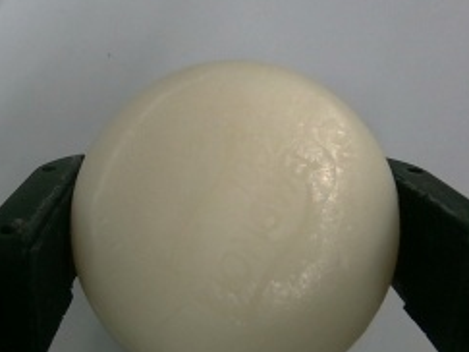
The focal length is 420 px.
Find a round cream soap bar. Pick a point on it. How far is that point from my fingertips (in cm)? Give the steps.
Where the fingertips would meet: at (225, 184), depth ≈ 11.4 cm
Round cream soap bar: at (236, 215), depth ≈ 7.3 cm
Ahead = object depth − fingertip depth = 7.3 − 11.4 = -4.1 cm
Right of the fingertips ≈ -0.1 cm
Down from the fingertips ≈ 0.3 cm
Distance = √(ahead² + right² + down²) = √((-4.1)² + (-0.1)² + 0.3²) = 4.1 cm
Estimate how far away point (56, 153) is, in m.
0.14
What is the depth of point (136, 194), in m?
0.08
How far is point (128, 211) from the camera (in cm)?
7.5
